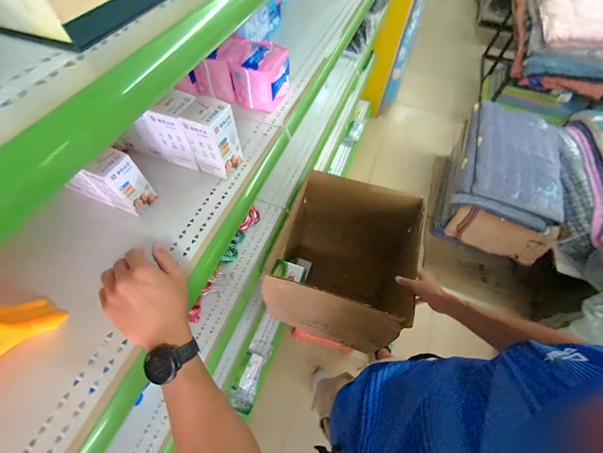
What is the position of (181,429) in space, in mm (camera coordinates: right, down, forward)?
(-142, 240, 305)

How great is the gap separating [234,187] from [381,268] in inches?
38.07

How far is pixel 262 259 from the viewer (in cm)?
76.1

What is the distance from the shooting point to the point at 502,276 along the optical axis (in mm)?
1635

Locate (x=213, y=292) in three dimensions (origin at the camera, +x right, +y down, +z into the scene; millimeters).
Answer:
(-240, 182, 708)

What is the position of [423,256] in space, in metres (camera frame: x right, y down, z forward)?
(0.830, 0.207, 1.760)

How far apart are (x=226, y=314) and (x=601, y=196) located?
1.758m

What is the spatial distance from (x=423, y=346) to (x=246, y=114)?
1.707 meters

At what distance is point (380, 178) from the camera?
2.492 metres

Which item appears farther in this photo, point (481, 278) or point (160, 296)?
point (481, 278)

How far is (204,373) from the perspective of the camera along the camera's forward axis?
34.3 centimetres

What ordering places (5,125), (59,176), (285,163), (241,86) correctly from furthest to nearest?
(285,163) → (241,86) → (59,176) → (5,125)

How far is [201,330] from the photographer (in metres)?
0.663

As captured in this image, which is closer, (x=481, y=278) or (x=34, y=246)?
(x=34, y=246)

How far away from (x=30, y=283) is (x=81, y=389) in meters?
0.168

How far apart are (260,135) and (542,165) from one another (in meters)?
1.706

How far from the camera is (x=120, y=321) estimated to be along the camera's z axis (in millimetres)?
318

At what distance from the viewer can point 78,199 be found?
1.575ft

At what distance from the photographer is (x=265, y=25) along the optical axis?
672 mm

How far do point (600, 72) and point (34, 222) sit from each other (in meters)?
3.091

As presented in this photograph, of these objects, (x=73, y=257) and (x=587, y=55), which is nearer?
(x=73, y=257)

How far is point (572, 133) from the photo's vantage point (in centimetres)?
162.9

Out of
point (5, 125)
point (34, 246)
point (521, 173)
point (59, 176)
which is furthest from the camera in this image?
point (521, 173)
